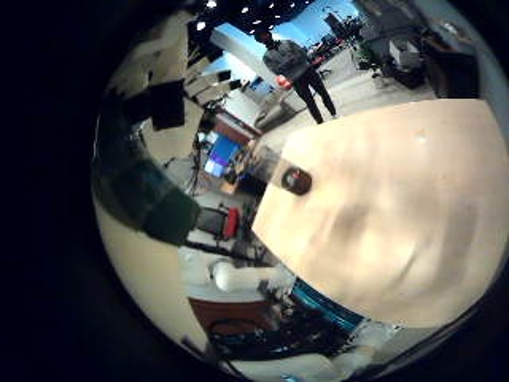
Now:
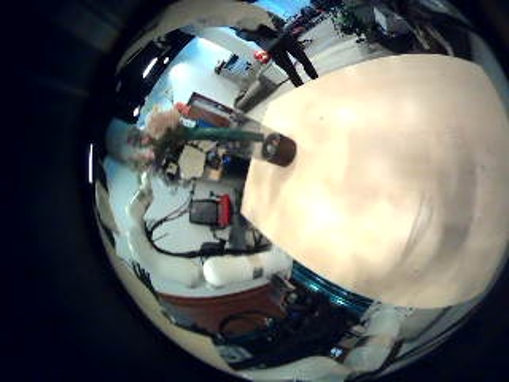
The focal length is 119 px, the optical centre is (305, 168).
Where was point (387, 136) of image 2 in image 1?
[390, 179]
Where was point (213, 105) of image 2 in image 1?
[235, 122]
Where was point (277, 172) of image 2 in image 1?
[292, 201]
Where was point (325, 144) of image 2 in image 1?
[338, 180]
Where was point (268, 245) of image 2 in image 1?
[270, 264]
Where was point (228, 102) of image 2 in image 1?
[249, 121]
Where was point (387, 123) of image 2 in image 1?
[391, 168]
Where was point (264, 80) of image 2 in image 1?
[285, 105]
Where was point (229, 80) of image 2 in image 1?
[253, 100]
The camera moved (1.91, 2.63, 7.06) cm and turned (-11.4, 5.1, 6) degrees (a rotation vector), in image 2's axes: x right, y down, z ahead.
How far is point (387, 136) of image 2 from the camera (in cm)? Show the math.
In image 1: (390, 179)
Lens distortion: too large to triangulate
Depth by eye ~ 25.5 cm
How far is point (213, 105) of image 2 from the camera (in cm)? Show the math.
In image 1: (235, 122)
Lens distortion: too large to triangulate
Depth by eye ~ 264.2 cm
